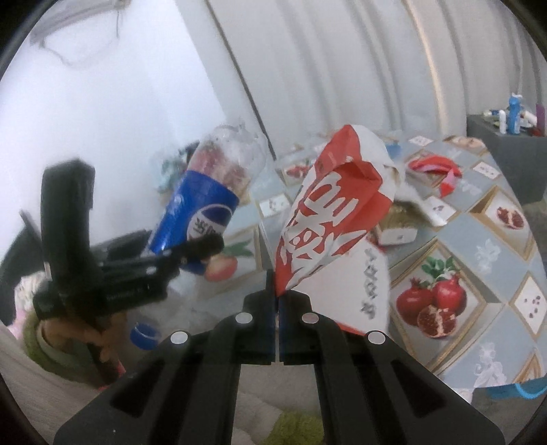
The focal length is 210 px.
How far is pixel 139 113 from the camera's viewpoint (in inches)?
32.78

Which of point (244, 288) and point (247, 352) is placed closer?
point (247, 352)

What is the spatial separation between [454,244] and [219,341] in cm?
22.6

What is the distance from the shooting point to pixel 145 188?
1.025 meters

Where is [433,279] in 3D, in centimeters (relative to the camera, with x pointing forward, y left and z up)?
(14.8, -14.0, -5.1)

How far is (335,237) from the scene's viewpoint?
88mm

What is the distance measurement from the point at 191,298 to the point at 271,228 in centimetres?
14.6

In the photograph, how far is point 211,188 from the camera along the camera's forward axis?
16.6 centimetres

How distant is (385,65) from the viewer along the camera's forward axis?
2.413ft

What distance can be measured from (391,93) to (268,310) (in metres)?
1.190

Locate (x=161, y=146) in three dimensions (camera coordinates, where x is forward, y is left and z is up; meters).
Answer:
(1.006, 0.680, 0.440)

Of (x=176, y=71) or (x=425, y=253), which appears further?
(x=176, y=71)

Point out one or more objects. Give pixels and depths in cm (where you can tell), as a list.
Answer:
- table (485, 259)
- grey cabinet (505, 150)
- bottle (204, 198): 16.5 cm

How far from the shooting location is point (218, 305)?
216 millimetres

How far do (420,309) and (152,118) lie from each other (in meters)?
1.300

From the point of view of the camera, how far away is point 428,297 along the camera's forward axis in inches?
5.44

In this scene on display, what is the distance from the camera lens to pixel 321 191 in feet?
0.286

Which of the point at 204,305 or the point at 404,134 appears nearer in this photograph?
the point at 204,305
